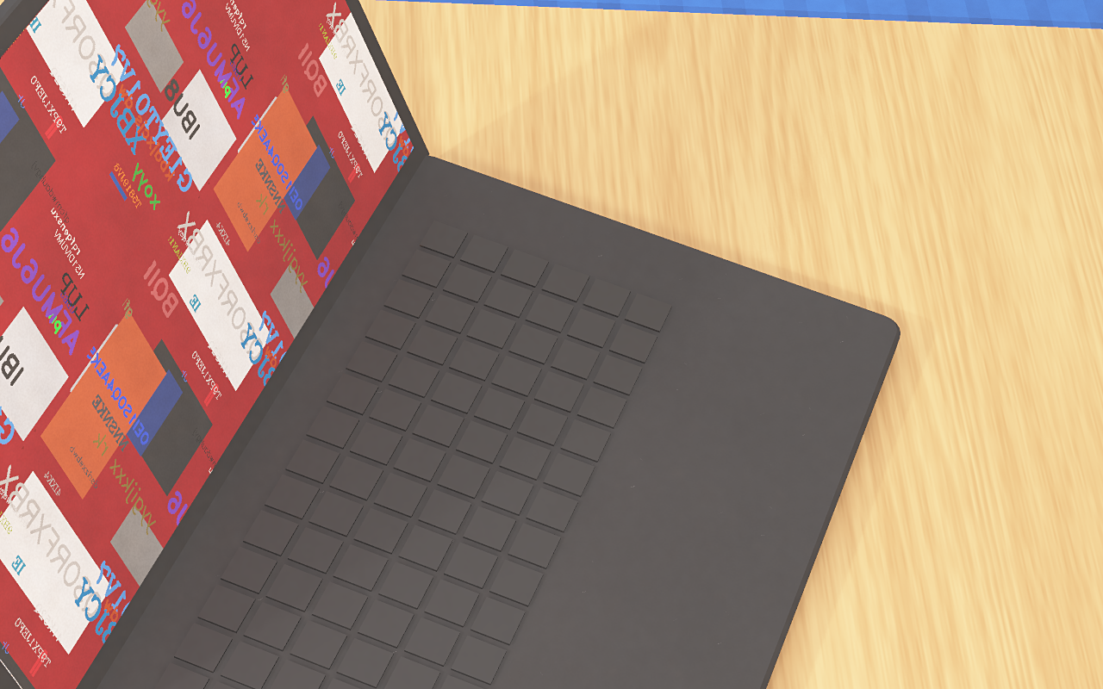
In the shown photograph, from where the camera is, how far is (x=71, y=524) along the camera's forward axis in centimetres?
80.4

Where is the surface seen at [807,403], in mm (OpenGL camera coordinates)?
(107, -25, -937)

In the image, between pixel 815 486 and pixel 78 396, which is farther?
pixel 815 486

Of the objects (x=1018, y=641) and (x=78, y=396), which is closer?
(x=78, y=396)

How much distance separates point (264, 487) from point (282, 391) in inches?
1.92

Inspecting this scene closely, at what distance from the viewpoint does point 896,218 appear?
102.8cm

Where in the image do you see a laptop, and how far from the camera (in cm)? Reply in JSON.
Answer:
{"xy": [374, 387], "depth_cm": 91.9}

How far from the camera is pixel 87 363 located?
0.81 metres

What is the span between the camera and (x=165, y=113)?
2.772ft

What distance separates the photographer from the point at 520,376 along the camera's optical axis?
0.93 meters

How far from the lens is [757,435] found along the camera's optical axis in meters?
0.92

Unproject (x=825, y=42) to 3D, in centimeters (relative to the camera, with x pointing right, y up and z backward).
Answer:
(13.4, 14.8, -110.0)

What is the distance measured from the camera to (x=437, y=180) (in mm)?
998

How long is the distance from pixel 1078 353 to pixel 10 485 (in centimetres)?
47.0

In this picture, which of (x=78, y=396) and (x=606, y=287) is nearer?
(x=78, y=396)

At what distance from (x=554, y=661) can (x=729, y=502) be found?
10.5 centimetres

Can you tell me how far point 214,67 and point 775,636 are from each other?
308 millimetres

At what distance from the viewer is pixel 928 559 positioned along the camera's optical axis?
907 mm
